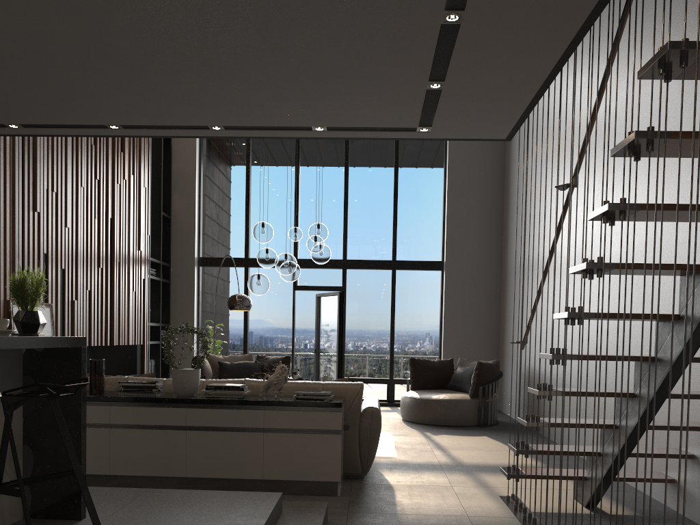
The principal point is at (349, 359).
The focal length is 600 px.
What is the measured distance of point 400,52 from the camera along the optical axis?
3.08 meters

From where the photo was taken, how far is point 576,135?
649 centimetres

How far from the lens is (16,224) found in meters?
5.54

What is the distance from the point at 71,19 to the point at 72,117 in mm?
1420

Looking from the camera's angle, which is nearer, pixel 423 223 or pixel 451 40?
pixel 451 40

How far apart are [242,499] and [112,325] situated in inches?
199

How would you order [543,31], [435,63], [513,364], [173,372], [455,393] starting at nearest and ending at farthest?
[543,31], [435,63], [173,372], [455,393], [513,364]

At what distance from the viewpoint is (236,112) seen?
3.96 meters

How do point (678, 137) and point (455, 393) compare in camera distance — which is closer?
point (678, 137)

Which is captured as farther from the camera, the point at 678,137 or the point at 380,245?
the point at 380,245

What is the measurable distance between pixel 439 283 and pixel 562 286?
3693mm

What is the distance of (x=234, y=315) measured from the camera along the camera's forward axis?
416 inches

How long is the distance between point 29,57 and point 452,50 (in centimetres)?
225

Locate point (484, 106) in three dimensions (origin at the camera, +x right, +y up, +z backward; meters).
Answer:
(0.84, 1.59, -3.76)

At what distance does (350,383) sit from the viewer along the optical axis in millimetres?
4840

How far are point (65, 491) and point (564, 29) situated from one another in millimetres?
3274

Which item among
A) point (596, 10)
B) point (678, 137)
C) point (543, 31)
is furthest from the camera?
point (543, 31)

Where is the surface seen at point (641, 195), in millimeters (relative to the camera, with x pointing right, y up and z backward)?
(2377, 1343, -4878)

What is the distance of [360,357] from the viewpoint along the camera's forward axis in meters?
10.5

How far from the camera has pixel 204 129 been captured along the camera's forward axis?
14.2ft

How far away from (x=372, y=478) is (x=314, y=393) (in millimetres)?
999

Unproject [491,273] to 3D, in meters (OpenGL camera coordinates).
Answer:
(2.40, 1.47, -10.12)

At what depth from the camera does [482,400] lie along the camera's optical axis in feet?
26.7
